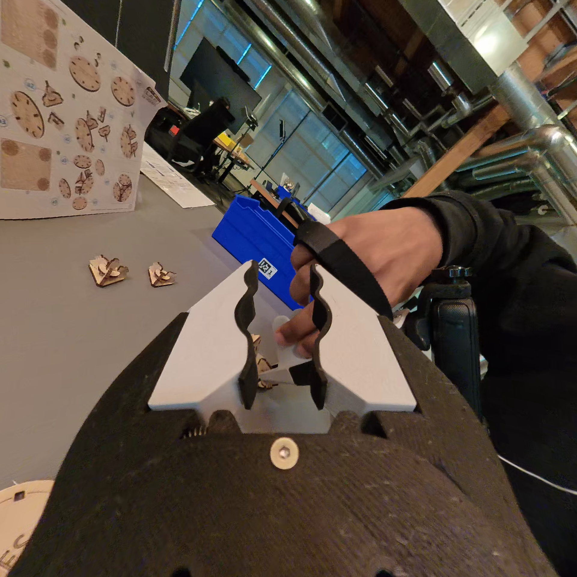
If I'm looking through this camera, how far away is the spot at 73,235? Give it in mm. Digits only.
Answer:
244
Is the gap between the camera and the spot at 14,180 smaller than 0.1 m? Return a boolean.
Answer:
false
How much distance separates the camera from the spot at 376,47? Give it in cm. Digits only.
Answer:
343.3
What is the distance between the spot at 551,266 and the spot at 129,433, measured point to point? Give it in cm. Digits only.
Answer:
43.1
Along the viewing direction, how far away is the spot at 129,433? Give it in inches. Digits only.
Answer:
2.2
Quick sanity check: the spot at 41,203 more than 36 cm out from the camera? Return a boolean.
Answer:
false
